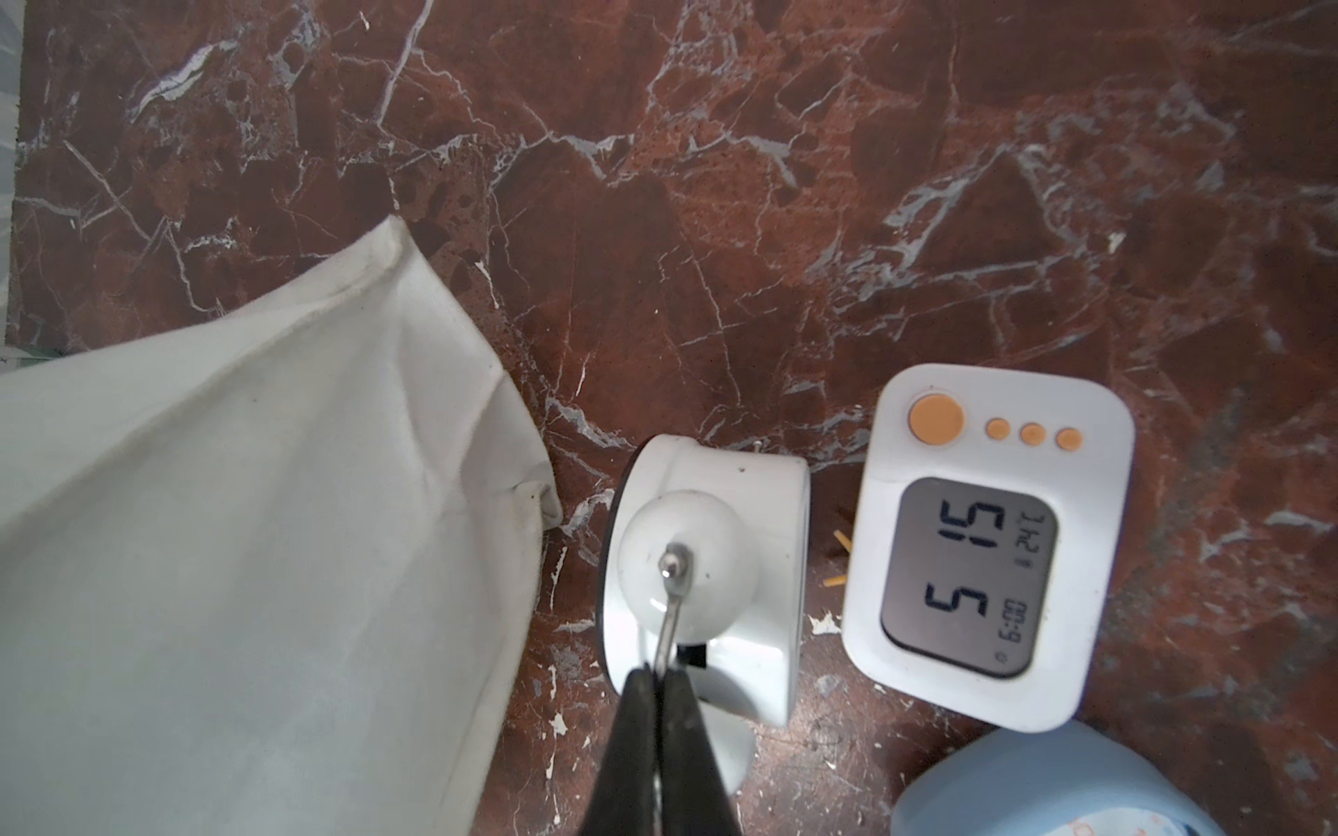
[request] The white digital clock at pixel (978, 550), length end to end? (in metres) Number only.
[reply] 0.100
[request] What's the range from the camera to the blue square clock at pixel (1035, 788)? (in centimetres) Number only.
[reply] 14.3
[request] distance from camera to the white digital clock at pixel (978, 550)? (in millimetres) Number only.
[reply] 147
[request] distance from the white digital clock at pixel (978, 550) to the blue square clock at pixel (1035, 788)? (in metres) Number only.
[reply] 0.068
